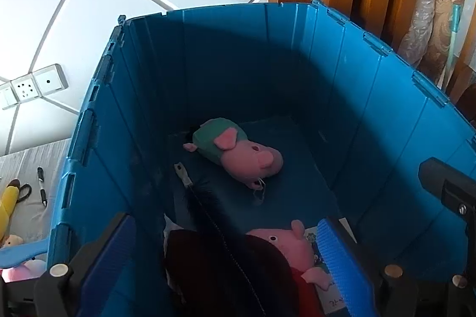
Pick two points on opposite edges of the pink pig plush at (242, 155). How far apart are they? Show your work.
Real size ~ 17.1 cm
Edge pixels: (197, 128), (273, 174)
Size in the image = sqrt((273 - 197)**2 + (174 - 128)**2) = 89 px
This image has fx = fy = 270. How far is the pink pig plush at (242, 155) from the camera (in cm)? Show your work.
Distance from the camera = focal length * real size / size in the image = 270 * 17.1 / 89 = 51.9 cm
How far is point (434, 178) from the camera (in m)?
0.099
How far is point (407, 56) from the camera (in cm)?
67.2
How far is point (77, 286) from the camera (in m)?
0.064
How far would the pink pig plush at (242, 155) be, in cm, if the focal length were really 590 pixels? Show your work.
Distance from the camera = focal length * real size / size in the image = 590 * 17.1 / 89 = 113.4 cm
